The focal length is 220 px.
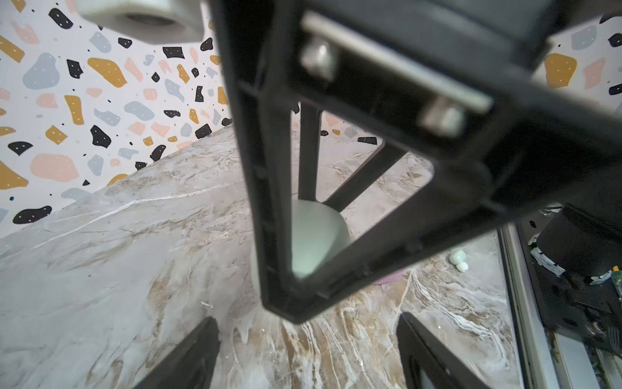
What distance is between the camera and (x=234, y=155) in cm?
54.8

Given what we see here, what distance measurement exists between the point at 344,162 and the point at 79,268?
48.2cm

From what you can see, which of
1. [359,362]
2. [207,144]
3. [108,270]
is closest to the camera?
[359,362]

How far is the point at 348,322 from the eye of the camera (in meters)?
0.236

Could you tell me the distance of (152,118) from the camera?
1.768 ft

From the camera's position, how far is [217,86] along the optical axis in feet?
2.204

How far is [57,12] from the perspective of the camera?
1.218ft

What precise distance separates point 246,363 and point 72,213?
1.450ft

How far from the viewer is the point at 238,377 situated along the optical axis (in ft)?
0.667

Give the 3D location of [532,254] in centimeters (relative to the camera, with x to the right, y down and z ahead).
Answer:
(28.9, 5.8, 27.7)

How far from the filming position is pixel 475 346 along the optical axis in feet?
0.704

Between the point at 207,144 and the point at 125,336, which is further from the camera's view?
the point at 207,144

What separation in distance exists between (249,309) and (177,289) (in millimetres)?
100

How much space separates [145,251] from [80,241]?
0.408 ft

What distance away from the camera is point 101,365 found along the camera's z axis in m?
0.215

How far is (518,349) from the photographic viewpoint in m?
0.213

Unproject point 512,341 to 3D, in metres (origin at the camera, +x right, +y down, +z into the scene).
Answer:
(0.207, 0.128, 0.217)

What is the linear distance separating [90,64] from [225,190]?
346mm

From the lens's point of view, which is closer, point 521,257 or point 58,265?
point 521,257

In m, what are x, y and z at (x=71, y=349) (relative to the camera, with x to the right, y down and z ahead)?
(-0.249, 0.141, 0.227)

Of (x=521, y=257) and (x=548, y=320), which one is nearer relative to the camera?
(x=548, y=320)

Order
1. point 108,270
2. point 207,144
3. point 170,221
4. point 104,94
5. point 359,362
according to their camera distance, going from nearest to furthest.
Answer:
point 359,362 → point 108,270 → point 170,221 → point 104,94 → point 207,144

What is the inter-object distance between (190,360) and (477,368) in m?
0.254
